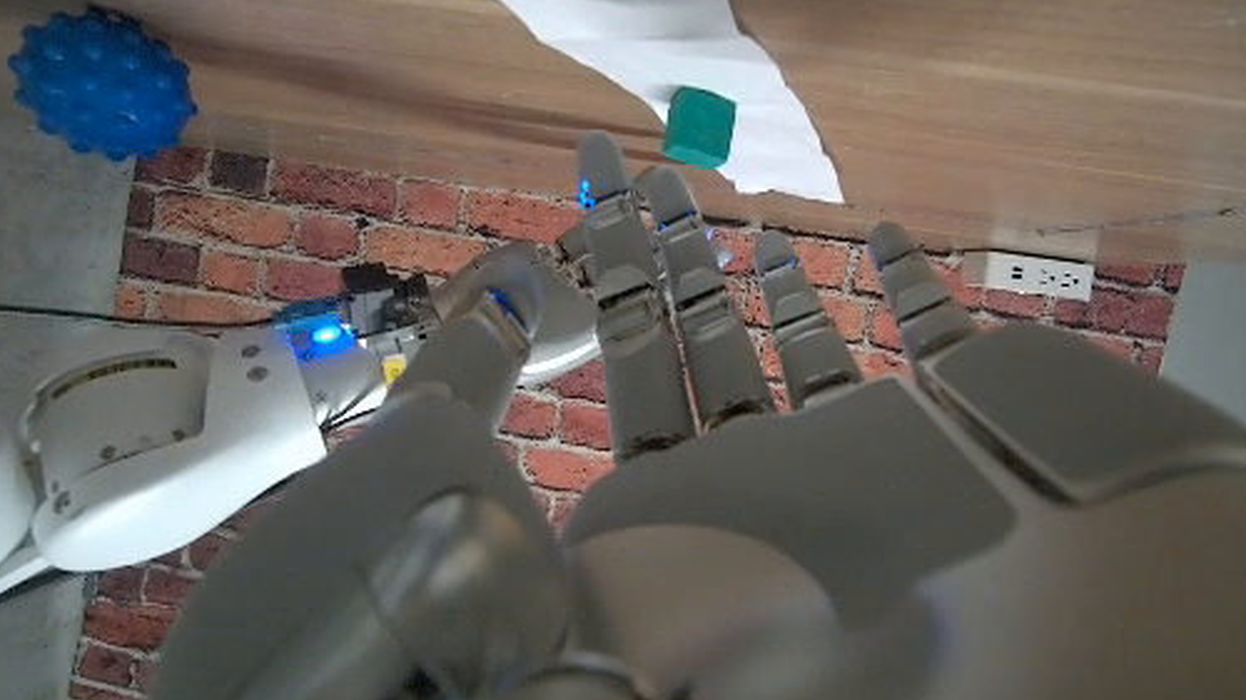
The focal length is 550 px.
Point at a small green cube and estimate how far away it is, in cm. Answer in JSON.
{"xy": [699, 130], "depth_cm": 24.7}
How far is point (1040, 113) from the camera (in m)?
0.22
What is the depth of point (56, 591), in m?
0.84
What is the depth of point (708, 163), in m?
0.26
